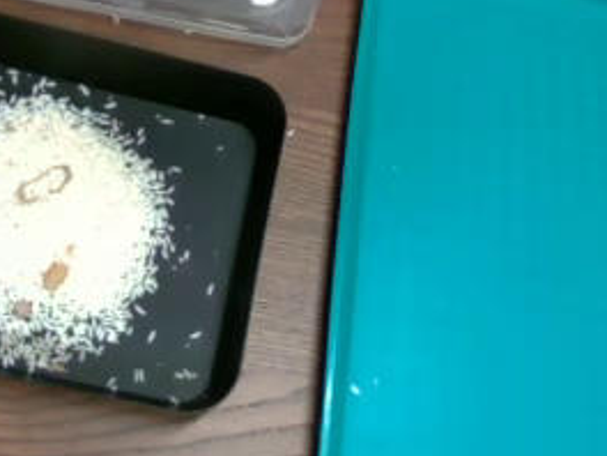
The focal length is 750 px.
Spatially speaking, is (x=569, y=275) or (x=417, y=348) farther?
(x=569, y=275)

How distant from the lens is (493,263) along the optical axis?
456mm

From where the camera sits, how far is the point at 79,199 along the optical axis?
409 mm

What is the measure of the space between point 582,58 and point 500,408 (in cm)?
25.6

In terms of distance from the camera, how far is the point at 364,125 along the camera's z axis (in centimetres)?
46.4

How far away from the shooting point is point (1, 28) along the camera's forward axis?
402mm

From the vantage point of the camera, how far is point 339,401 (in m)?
0.41

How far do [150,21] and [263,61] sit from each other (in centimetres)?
7.4

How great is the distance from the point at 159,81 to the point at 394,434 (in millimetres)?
234

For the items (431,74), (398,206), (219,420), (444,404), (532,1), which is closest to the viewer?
(219,420)

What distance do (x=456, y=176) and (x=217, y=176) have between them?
5.91 inches

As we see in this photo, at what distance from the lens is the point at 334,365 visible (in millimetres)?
407

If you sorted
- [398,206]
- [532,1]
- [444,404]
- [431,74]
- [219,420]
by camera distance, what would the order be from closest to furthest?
[219,420] → [444,404] → [398,206] → [431,74] → [532,1]

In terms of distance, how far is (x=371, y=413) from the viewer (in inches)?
16.16

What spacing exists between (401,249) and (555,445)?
13.8cm

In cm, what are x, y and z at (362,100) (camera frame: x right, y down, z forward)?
(3.7, -8.0, 46.6)

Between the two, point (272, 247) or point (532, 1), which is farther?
point (532, 1)

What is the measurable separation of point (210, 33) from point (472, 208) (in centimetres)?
19.7

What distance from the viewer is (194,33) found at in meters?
0.47

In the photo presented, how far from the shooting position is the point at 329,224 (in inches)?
17.47

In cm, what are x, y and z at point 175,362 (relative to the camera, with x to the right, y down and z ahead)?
(-6.7, 7.0, 39.6)

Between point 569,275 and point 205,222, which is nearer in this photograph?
point 205,222

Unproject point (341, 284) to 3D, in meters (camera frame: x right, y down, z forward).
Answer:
(0.021, 0.031, 0.420)
